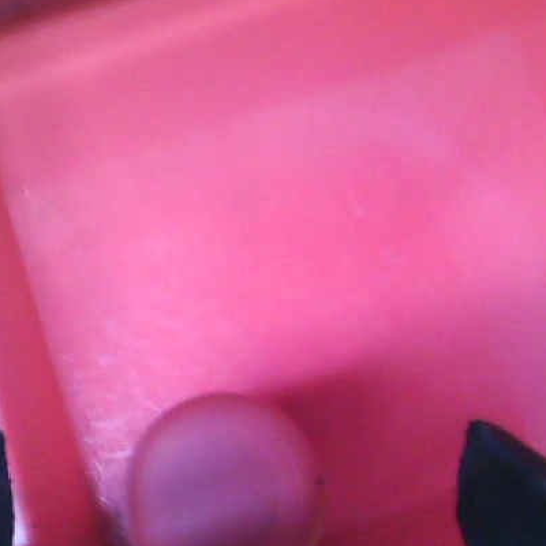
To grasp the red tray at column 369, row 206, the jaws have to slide right.
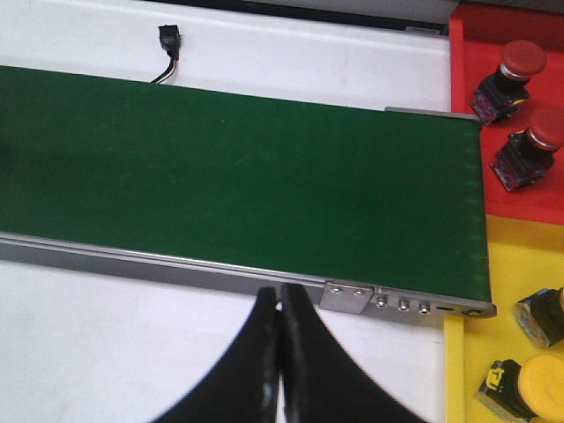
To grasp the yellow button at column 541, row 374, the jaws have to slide right.
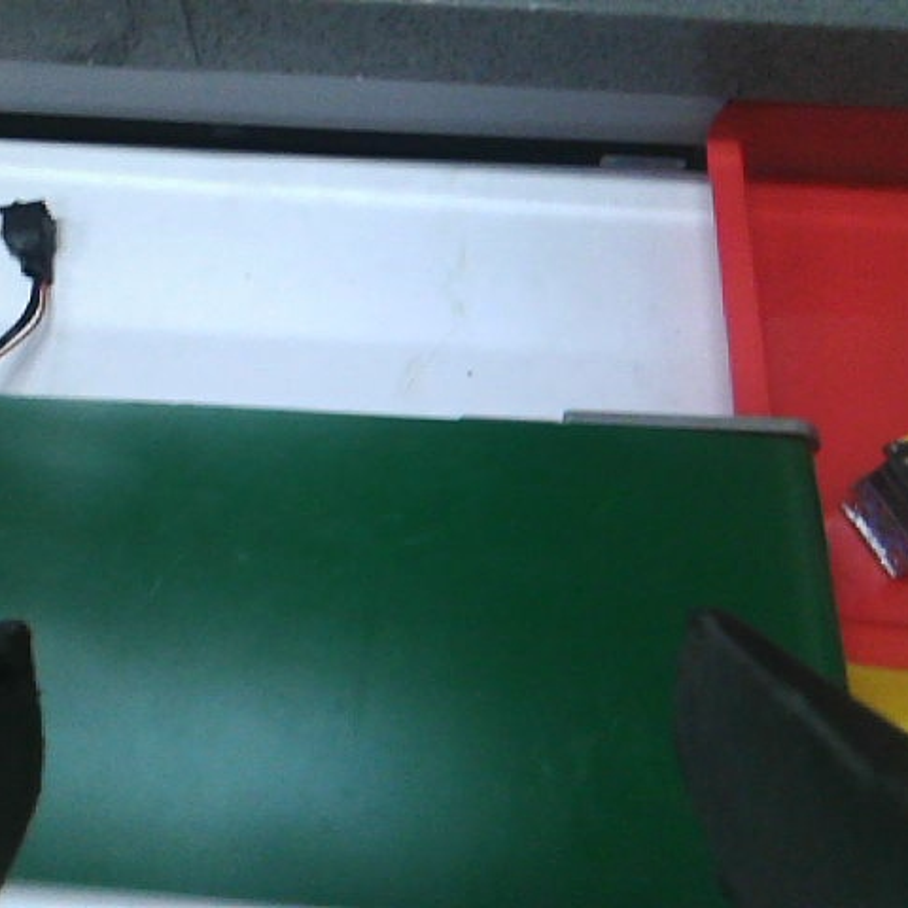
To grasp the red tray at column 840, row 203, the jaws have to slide right.
